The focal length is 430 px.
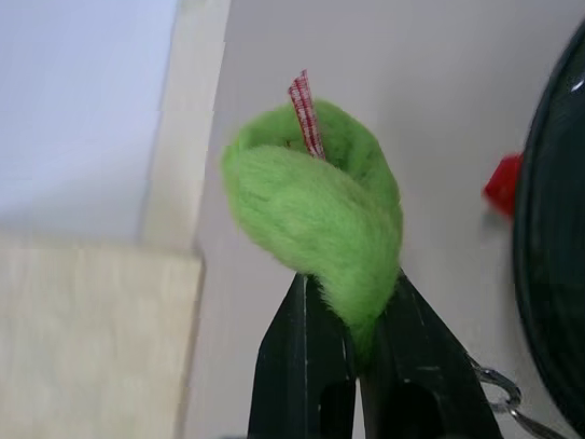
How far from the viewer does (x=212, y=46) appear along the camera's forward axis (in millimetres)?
489

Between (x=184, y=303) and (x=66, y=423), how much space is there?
0.126 m

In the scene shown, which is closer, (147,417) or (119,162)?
(147,417)

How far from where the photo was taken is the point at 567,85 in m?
0.126

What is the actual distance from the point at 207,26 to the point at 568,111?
18.91 inches

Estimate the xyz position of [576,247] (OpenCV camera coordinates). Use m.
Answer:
(0.081, 0.008, 0.116)

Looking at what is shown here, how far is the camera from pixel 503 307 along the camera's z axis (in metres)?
0.138

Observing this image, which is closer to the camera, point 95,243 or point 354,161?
point 354,161

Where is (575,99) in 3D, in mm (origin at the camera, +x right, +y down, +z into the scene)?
(85, -36, 124)

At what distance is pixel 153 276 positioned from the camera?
36.2 cm

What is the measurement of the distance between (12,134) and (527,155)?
1.879 ft

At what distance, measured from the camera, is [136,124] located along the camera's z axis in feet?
1.917

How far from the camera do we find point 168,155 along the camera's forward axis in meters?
0.576

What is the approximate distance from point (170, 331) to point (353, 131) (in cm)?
31.4

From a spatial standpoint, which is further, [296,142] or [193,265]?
[193,265]

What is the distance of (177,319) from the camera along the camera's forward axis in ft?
1.216

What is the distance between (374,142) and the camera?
10.5 centimetres

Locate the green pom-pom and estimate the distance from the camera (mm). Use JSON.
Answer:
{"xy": [319, 216], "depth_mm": 71}
